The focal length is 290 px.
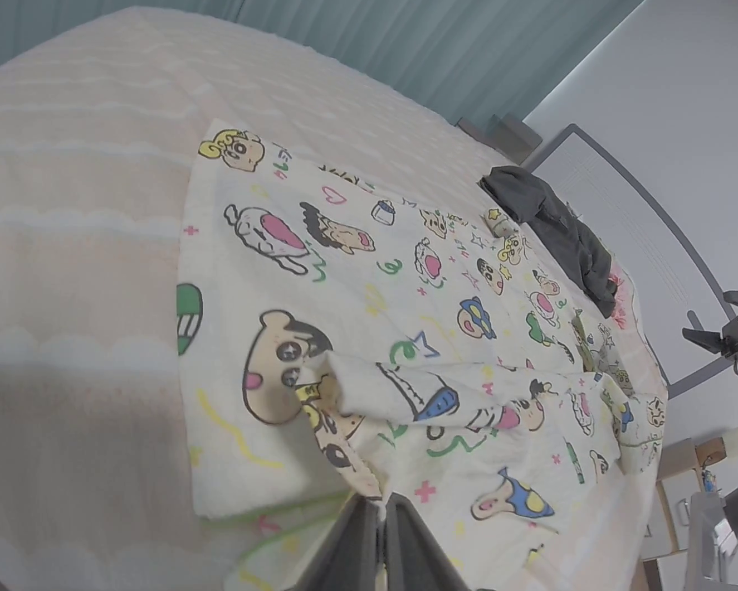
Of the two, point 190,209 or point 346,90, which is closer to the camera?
point 190,209

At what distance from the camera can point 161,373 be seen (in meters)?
0.095

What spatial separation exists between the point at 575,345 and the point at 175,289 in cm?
43.7

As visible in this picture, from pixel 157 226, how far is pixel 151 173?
0.054 meters

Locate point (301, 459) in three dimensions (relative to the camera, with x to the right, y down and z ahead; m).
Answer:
(-0.024, 0.056, 0.089)

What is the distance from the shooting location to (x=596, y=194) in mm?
1256

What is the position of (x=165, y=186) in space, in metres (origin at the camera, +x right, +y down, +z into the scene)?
(-0.125, -0.071, 0.156)

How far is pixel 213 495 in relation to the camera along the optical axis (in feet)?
0.241

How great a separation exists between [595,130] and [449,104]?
84.5 cm

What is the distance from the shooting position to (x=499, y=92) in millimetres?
1497

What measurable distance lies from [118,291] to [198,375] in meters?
0.056

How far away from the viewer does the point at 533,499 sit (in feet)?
0.362

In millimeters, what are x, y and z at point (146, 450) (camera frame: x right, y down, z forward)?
(-78, 50, 76)

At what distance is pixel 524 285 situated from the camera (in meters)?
0.366

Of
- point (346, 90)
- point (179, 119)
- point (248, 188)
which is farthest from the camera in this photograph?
point (346, 90)

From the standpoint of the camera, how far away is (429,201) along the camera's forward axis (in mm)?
357

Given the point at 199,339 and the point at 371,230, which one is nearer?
the point at 199,339

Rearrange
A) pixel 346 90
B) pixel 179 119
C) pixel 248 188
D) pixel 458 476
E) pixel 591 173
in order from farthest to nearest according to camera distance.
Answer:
pixel 591 173 > pixel 346 90 > pixel 179 119 > pixel 248 188 > pixel 458 476

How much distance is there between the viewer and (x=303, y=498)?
8.2cm

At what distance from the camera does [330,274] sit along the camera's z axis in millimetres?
158

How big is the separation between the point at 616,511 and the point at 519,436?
220 mm

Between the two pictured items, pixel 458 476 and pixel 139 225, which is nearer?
pixel 458 476

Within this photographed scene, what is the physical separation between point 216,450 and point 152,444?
0.079 feet
